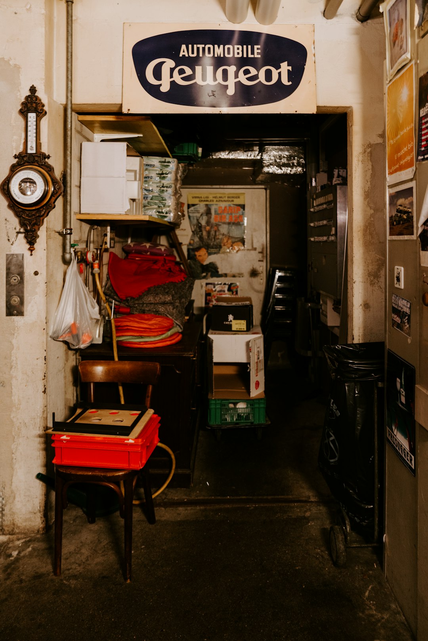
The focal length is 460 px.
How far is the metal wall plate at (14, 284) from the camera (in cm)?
239.5
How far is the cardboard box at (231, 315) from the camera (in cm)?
362.1
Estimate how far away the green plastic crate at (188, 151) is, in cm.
378.1
